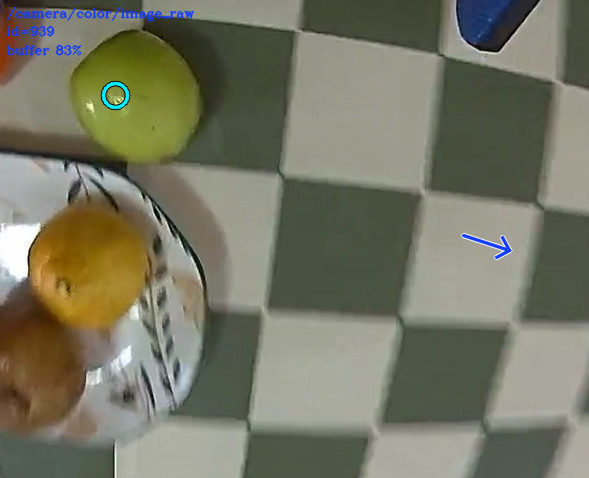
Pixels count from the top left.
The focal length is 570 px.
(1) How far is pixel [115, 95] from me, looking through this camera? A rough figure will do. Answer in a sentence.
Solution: The camera is 23 cm from pixel [115, 95].
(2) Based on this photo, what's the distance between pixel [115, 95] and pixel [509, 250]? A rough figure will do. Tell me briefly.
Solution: Roughly 24 cm.
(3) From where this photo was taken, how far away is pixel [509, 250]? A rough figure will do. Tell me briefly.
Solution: Roughly 32 cm.
